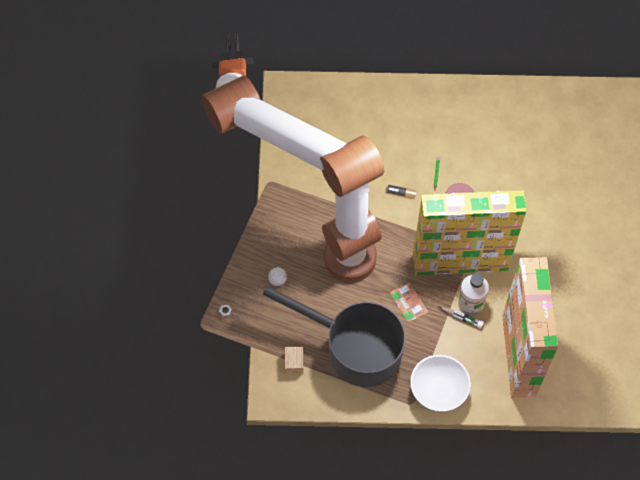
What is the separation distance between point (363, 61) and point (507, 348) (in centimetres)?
150.8

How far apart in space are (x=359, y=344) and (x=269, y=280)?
258mm

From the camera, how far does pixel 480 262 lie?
2.930 meters

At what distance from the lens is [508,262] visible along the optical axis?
9.637ft

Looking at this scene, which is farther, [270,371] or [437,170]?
[437,170]

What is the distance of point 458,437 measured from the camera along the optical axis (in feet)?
11.529

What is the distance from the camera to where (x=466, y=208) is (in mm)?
2720

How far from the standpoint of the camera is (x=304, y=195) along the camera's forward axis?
3.070 m

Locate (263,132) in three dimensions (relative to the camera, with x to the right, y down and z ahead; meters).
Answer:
(-0.120, -0.228, 2.693)

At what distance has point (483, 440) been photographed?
3.510m

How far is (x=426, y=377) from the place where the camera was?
9.343 ft

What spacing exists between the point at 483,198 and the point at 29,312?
155.9 centimetres

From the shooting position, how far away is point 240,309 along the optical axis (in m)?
2.931

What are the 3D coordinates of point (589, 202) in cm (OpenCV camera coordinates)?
(65.2, -9.1, 306.4)

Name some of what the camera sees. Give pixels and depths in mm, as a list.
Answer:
- ball (277, 276): 2924 mm
- marker (463, 317): 2905 mm

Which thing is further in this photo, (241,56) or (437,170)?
(437,170)

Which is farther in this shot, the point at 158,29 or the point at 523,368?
the point at 158,29

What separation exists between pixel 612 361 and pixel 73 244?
169.1 centimetres
